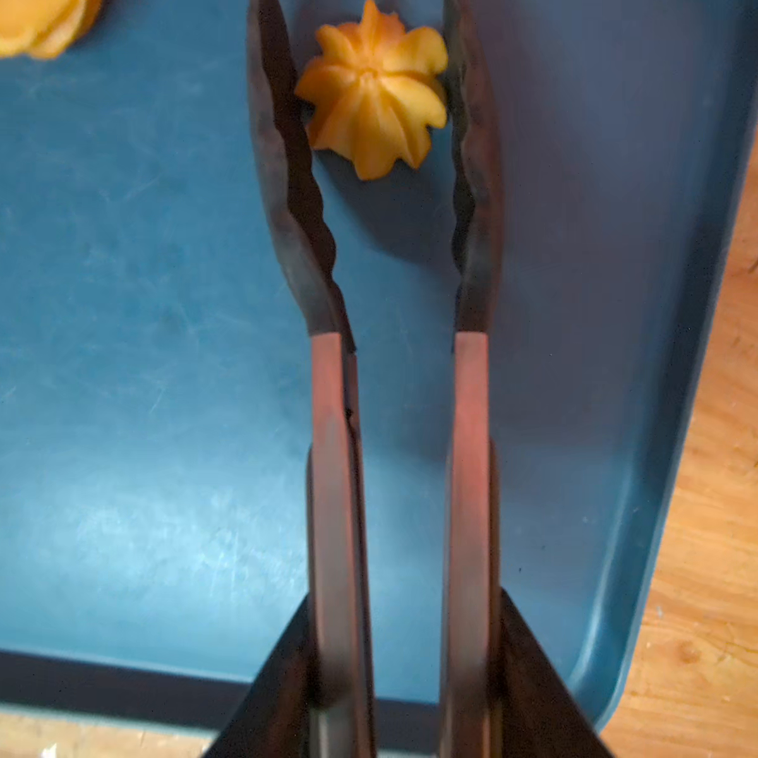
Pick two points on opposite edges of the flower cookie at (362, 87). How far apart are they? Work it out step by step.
True size ≈ 3.9 cm
Edge pixels: (309, 62), (444, 126)
Apparent size = √((444 - 309)² + (126 - 62)²) = 149 px
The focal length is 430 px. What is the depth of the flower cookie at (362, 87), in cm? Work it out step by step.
Distance = focal length · true size / apparent size = 430 · 3.9 / 149 = 11.3 cm
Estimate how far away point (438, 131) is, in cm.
13.2
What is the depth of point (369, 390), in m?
0.139
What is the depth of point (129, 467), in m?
0.137
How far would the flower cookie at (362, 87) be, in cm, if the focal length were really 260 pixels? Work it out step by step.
Distance = focal length · true size / apparent size = 260 · 3.9 / 149 = 6.8 cm
